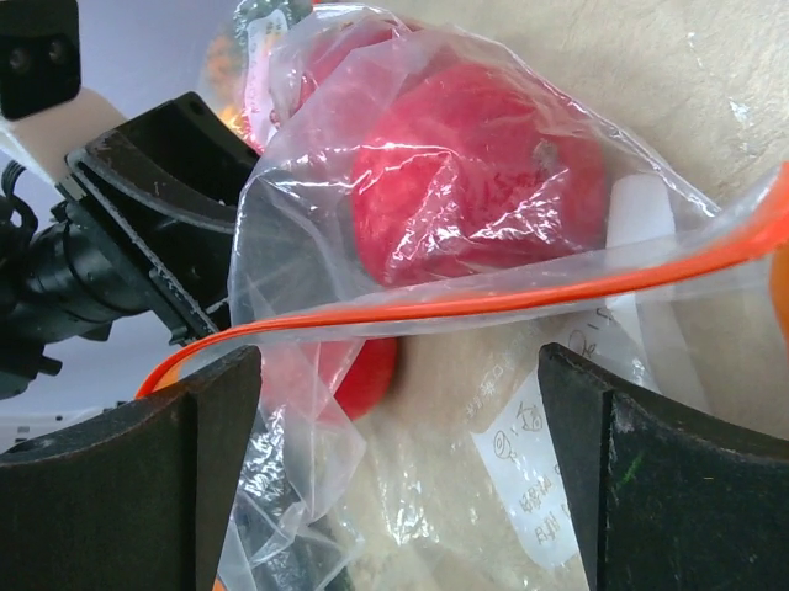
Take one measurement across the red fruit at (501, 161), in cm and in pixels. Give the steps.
Physical size ≈ 6.5 cm
Edge pixels: (354, 188), (598, 144)
Apparent size = sqrt((598 - 354)^2 + (188 - 144)^2) = 248 px
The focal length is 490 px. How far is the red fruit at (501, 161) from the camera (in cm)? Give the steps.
Depth = focal length * physical size / apparent size = 490 * 6.5 / 248 = 12.8 cm
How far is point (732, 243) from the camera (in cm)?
10.1
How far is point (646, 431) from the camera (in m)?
0.083
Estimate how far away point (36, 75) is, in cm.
17.8
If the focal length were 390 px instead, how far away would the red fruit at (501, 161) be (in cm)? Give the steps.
Depth = focal length * physical size / apparent size = 390 * 6.5 / 248 = 10.2 cm
